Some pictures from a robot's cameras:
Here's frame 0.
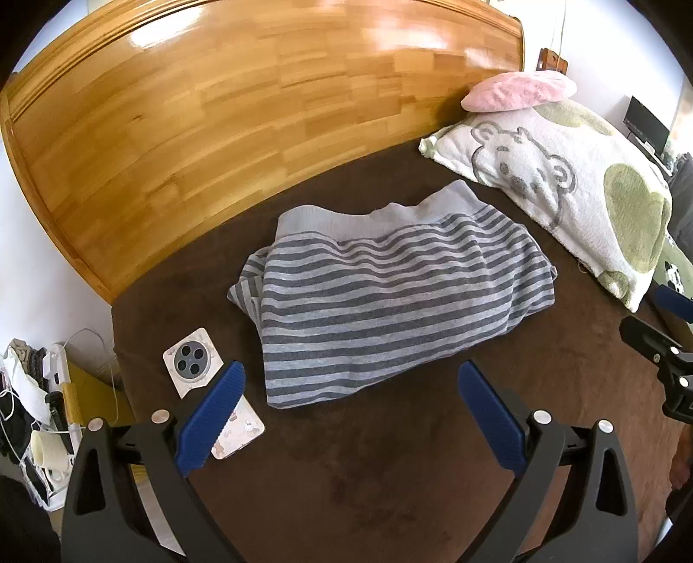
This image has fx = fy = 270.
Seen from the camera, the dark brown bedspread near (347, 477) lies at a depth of twenty-four centimetres.
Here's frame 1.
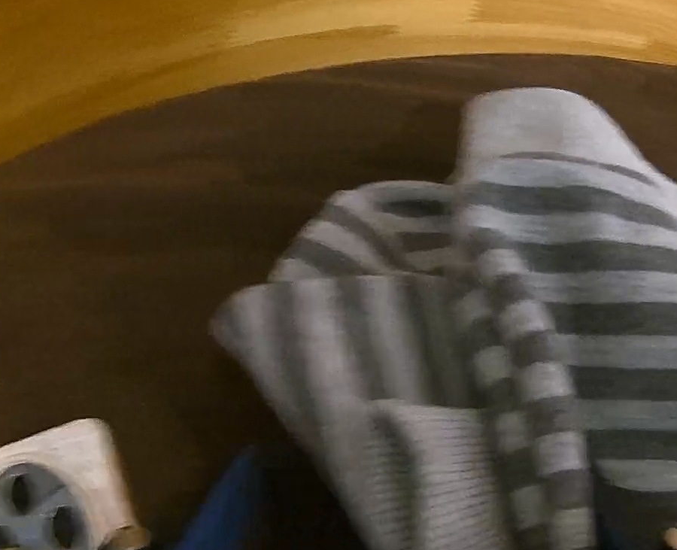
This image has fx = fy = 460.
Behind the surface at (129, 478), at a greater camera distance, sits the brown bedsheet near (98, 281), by four centimetres.
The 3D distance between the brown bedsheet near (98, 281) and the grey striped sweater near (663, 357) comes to twenty-one centimetres.
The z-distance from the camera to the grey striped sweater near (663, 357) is ten centimetres.
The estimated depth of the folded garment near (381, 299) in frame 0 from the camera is twenty-seven centimetres.
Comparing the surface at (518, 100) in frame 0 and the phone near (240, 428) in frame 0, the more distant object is the surface at (518, 100) in frame 0.
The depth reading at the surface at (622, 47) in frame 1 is thirty-two centimetres.
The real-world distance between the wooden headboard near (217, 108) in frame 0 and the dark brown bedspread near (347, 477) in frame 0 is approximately fifty-three centimetres.
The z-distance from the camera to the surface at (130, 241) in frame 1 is nineteen centimetres.
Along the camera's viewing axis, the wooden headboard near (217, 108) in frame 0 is thirty centimetres out.
